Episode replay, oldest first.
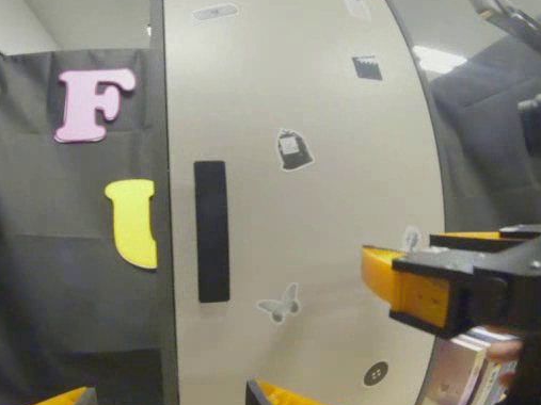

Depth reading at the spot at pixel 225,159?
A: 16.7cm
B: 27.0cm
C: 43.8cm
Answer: B: 27.0cm
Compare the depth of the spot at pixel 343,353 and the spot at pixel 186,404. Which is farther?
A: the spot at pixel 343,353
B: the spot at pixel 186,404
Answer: A: the spot at pixel 343,353
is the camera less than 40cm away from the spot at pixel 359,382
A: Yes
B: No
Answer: A: Yes
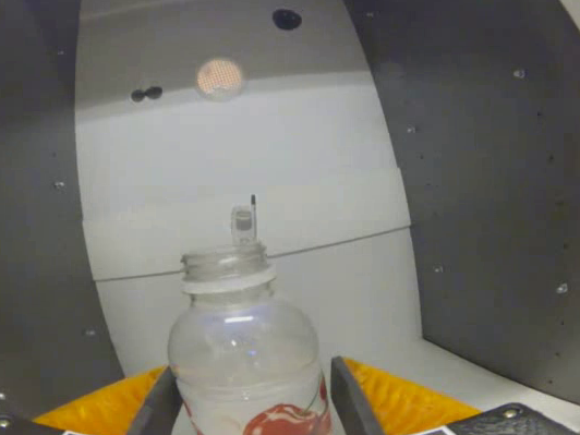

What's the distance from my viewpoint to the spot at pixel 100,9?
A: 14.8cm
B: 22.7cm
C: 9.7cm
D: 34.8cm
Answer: A: 14.8cm
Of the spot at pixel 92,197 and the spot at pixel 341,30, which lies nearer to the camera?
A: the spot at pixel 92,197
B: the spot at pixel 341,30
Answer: A: the spot at pixel 92,197
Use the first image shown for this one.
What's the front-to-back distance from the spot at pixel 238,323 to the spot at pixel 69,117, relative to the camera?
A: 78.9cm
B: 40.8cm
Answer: A: 78.9cm
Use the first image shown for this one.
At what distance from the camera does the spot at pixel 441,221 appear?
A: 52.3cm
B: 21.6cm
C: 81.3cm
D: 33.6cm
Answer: D: 33.6cm
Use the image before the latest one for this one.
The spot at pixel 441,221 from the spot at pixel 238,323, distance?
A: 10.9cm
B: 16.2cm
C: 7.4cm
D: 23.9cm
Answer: D: 23.9cm
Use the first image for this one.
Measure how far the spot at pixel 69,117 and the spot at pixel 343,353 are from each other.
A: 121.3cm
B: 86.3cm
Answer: A: 121.3cm
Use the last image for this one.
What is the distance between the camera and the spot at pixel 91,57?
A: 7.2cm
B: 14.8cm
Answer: B: 14.8cm
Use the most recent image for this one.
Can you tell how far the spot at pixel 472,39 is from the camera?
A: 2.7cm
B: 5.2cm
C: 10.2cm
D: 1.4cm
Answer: C: 10.2cm
